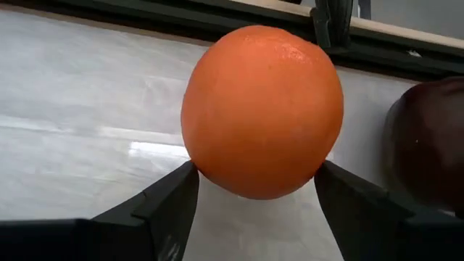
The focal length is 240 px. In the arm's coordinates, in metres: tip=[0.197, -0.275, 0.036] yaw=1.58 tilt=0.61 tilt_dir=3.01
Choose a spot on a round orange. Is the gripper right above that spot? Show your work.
Round orange: pixel (262, 109)
Spot straight below the gripper: (257, 171)
Gap right in the image ≈ -0.005 m, after correcting for the viewing angle (in raw pixels, the point is right of the landing spot)
Gap up in the image ≈ 0.017 m
Image right, in the arm's axes = (cos(yaw), sin(yaw)) = (cos(1.58), sin(1.58)) = (-0.009, 1.000)
Image up, in the arm's axes = (-sin(yaw), cos(yaw)) = (-1.000, -0.009)
Move = gap right × image right + gap up × image up = -0.005 × (-0.009, 1.000) + 0.017 × (-1.000, -0.009) = (-0.017, -0.005) m
New position = tip + move = (0.197, -0.275) + (-0.017, -0.005) = (0.180, -0.280) m
Distance to move = √((-0.017)² + (-0.005)²) = 0.018 m
Lined up (within 0.02 m)? 0.018 < 0.02, so yes
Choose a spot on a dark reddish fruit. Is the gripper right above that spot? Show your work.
Dark reddish fruit: pixel (428, 145)
Spot straight below the gripper: (257, 171)
Gap right in the image ≈ 0.091 m
Gap up in the image ≈ 0.014 m
Image right, in the arm's axes = (cos(yaw), sin(yaw)) = (cos(1.58), sin(1.58)) = (-0.009, 1.000)
Image up, in the arm's axes = (-sin(yaw), cos(yaw)) = (-1.000, -0.009)
Move = gap right × image right + gap up × image up = 0.091 × (-0.009, 1.000) + 0.014 × (-1.000, -0.009) = (-0.015, 0.091) m
New position = tip + move = (0.197, -0.275) + (-0.015, 0.091) = (0.182, -0.184) m
Distance to move = √((-0.015)² + 0.091²) = 0.092 m
Lined up (within 0.02 m)? 0.092 ≥ 0.02, so no
